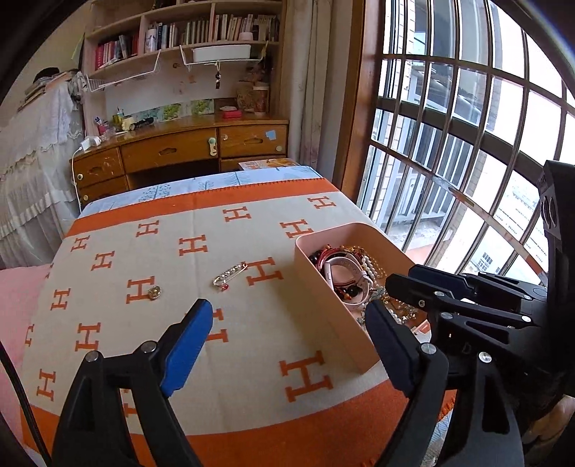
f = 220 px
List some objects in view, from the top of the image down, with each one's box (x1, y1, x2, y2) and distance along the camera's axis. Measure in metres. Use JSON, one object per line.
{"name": "wooden desk", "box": [73, 113, 288, 205], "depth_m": 0.890}
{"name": "pink storage box", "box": [294, 223, 414, 373], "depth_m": 0.287}

